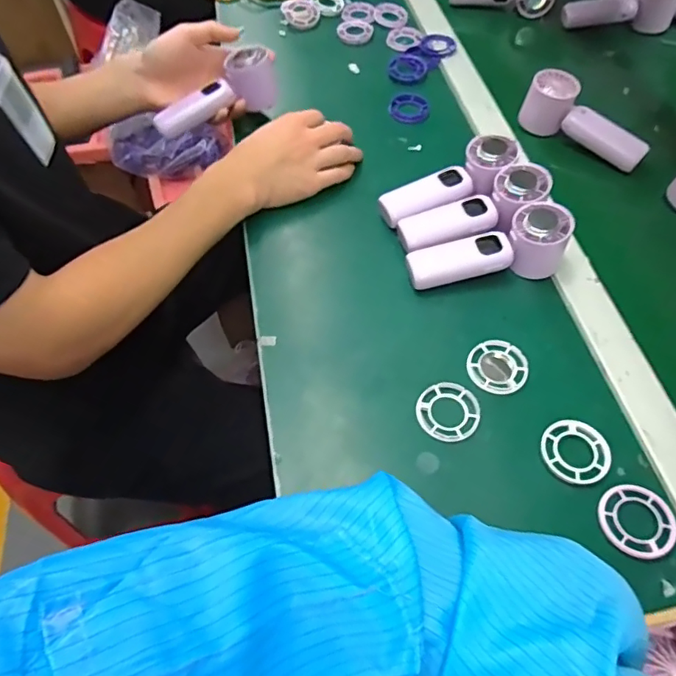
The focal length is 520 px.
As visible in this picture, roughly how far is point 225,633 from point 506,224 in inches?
17.81

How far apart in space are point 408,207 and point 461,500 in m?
0.301

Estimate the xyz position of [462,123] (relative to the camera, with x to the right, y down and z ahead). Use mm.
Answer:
(157, -272, 664)

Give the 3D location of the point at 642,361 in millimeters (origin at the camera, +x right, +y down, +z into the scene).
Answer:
(274, 22, 472)

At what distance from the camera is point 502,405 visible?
44.9 cm

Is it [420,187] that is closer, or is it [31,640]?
[31,640]

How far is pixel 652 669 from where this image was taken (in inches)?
12.36

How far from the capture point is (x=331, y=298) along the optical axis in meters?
0.519

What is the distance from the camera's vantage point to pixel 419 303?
513mm

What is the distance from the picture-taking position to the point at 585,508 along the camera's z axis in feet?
1.319

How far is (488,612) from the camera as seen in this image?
242 mm

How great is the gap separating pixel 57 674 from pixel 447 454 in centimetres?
32.1

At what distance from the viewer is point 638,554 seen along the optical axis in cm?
38.3

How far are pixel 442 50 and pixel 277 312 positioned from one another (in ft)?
1.661

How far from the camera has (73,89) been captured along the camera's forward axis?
2.113 feet

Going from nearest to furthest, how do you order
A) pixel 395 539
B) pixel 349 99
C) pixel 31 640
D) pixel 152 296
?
pixel 31 640, pixel 395 539, pixel 152 296, pixel 349 99

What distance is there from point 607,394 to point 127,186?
1.200m

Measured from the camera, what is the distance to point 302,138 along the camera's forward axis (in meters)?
0.561

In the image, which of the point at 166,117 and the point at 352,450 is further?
the point at 166,117

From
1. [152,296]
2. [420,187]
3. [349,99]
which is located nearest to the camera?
[152,296]

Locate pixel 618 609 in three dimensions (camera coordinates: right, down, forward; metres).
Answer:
(0.132, 0.128, 0.247)

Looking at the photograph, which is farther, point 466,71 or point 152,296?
point 466,71

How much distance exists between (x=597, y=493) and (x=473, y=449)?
9.8 centimetres
